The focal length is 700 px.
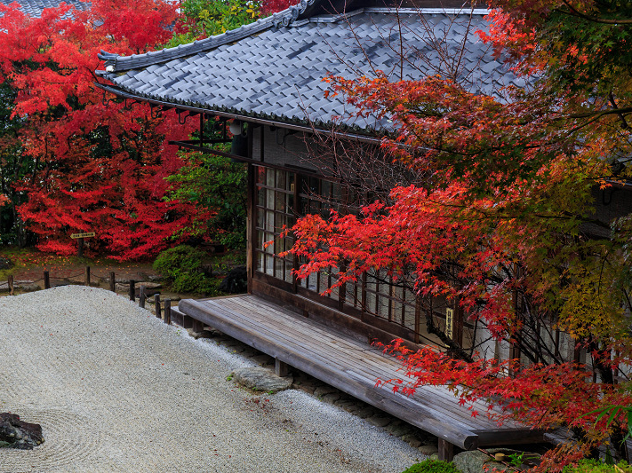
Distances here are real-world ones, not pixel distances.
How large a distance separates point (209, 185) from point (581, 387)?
1114 centimetres

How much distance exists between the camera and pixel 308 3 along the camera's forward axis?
39.4ft

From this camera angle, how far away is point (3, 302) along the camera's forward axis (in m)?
13.7

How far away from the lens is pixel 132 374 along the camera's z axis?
33.3 ft

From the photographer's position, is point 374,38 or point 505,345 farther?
point 374,38

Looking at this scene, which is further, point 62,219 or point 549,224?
point 62,219

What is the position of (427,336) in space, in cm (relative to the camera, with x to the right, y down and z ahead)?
(150, 135, 949)

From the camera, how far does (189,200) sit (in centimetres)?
1558

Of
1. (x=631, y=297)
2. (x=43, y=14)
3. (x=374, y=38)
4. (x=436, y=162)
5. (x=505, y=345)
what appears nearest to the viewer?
(x=436, y=162)

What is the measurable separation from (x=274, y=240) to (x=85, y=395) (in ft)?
13.0

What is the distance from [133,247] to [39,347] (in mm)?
7240

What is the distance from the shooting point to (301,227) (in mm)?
7502

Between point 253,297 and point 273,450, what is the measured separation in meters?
4.79

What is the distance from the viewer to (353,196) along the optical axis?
9.72 meters

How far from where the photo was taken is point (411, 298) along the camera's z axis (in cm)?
920

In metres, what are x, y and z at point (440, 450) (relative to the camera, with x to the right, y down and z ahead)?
(1.32, 2.27, 7.45)

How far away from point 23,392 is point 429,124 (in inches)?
292

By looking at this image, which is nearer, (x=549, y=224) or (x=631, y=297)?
(x=549, y=224)

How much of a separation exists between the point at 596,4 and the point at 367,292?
7.00 meters

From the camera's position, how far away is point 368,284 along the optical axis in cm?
1009

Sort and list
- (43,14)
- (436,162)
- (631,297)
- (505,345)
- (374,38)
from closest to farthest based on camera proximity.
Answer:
1. (436,162)
2. (631,297)
3. (505,345)
4. (374,38)
5. (43,14)

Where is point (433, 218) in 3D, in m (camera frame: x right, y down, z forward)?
(0.90, -0.14, 5.38)

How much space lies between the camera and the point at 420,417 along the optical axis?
7.61 metres
